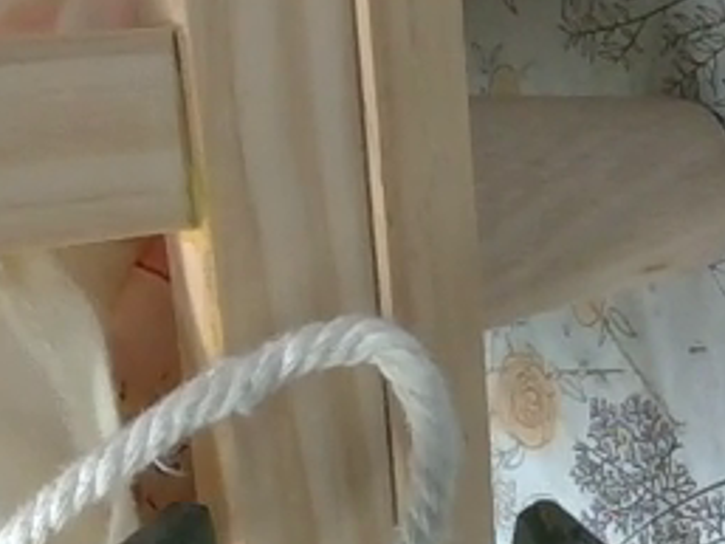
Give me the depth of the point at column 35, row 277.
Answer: It's 0.151 m away.
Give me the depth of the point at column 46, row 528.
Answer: It's 0.148 m away.
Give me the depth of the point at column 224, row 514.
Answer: It's 0.167 m away.
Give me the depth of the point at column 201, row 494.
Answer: It's 0.171 m away.
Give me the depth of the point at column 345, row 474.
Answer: It's 0.171 m away.
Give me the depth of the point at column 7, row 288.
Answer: It's 0.149 m away.
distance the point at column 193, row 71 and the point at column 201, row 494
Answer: approx 0.058 m
